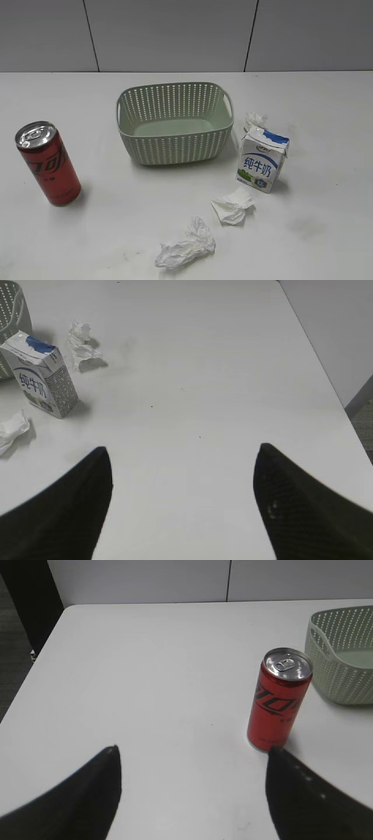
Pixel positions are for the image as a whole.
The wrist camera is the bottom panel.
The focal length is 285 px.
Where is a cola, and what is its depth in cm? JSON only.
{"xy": [278, 701], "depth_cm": 33.1}
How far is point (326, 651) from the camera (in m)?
0.434
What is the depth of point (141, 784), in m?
0.367
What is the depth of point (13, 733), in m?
0.413
